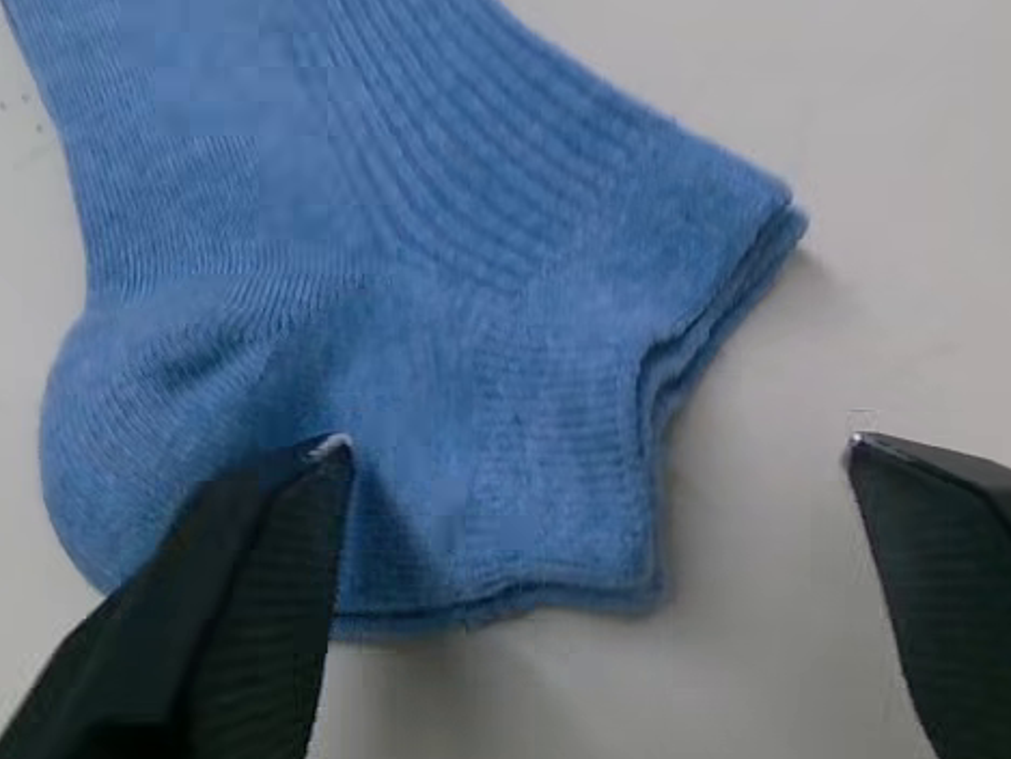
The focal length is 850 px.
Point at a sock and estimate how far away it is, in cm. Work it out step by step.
Position in the image: (374, 216)
Endpoints: (88, 257), (783, 188)
Size in the image = √((783 − 88)² + (257 − 188)²) = 698 px
Actual size ≈ 10.3 cm
Depth = focal length × actual size / size in the image = 850 × 10.3 / 698 = 12.5 cm
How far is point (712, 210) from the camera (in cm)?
11.0
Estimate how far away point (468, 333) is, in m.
0.11
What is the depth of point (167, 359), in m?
0.11
